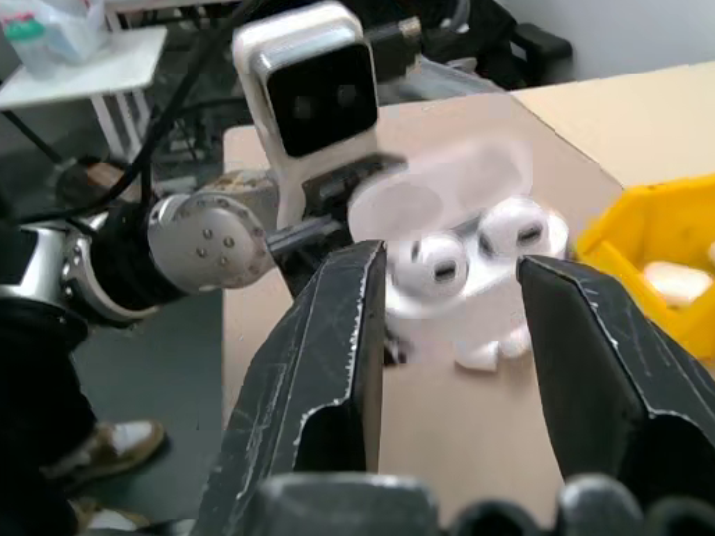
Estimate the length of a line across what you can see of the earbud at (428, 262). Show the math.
Actual size: about 1.8 cm
Opposite edges: (423, 238), (437, 298)
Size in the image = sqrt((437 - 423)^2 + (298 - 238)^2) = 62 px
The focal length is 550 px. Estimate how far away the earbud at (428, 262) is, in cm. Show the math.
Depth = focal length * actual size / size in the image = 550 * 1.8 / 62 = 16.0 cm
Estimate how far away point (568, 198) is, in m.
0.52
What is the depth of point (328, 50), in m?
0.18
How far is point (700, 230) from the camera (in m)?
0.41
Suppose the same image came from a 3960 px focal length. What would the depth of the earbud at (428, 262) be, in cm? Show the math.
Depth = focal length * actual size / size in the image = 3960 * 1.8 / 62 = 115.0 cm
